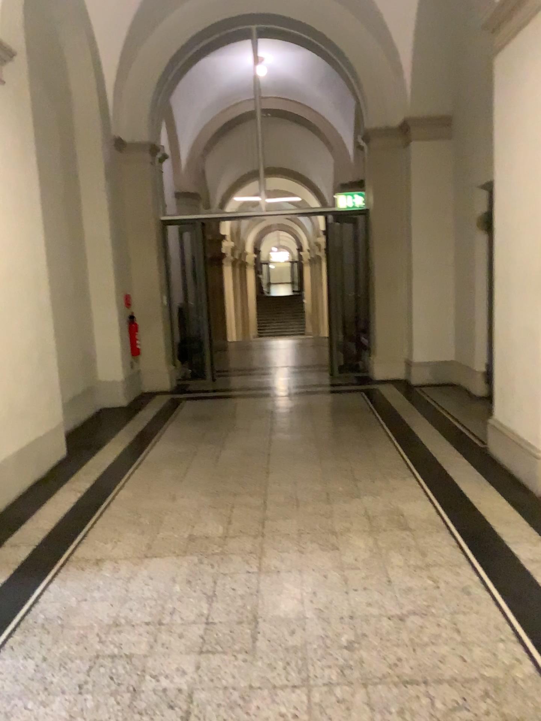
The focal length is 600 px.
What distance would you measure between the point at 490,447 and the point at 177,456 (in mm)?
2346

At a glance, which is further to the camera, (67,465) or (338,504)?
(67,465)

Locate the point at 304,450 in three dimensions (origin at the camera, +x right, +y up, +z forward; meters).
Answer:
(0.26, -0.73, 4.72)

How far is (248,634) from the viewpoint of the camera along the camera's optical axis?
7.78 ft

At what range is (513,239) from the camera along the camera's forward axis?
3.89 m

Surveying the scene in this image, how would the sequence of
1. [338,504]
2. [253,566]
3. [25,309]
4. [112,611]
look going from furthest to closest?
[25,309]
[338,504]
[253,566]
[112,611]

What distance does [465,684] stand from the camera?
6.70 ft

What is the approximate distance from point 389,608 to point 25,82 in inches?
169

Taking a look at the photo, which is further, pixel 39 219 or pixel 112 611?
pixel 39 219

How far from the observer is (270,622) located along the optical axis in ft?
8.00

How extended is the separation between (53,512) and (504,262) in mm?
3350

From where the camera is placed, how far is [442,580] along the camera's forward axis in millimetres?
2703

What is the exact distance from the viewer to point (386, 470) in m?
4.18

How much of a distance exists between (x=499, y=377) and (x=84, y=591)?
9.79ft

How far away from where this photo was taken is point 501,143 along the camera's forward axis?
398 centimetres

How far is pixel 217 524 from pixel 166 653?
117 centimetres

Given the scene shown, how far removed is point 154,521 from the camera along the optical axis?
350 centimetres

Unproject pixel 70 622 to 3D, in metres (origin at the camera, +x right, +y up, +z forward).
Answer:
(-0.85, -1.11, 2.51)

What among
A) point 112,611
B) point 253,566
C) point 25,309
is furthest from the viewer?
point 25,309

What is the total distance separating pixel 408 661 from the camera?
2.17 meters

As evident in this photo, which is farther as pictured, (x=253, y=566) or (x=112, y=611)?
(x=253, y=566)

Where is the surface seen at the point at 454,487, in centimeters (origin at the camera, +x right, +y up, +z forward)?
(115, -81, 378)

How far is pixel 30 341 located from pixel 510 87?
3721 millimetres
